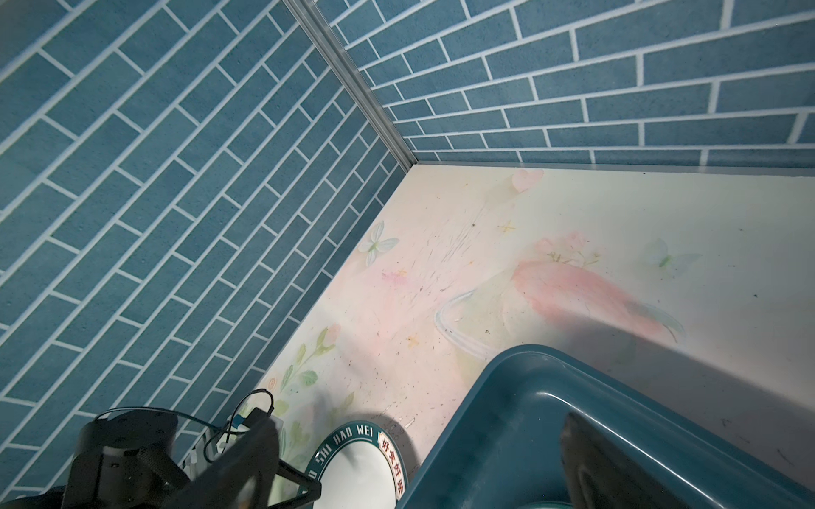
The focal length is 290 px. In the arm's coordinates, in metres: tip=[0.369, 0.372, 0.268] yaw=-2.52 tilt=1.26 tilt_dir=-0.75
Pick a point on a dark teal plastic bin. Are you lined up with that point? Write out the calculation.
Dark teal plastic bin: at (490, 465)
Going straight down, the gripper lands at: (561, 499)
Gap right in the image ≈ -0.057 m
Gap up in the image ≈ 0.029 m
Image right, in the arm's axes = (cos(yaw), sin(yaw)) = (cos(-2.52), sin(-2.52)) = (-0.813, -0.582)
Image up, in the arm's axes = (-sin(yaw), cos(yaw)) = (0.582, -0.813)
Move = gap right × image right + gap up × image up = -0.057 × (-0.813, -0.582) + 0.029 × (0.582, -0.813) = (0.063, 0.010) m
Target = tip + move = (0.369, 0.372) + (0.063, 0.010) = (0.432, 0.382) m
Length of the move = √(0.063² + 0.010²) = 0.064 m
Lined up (within 0.02 m)? 0.064 ≥ 0.02, so no
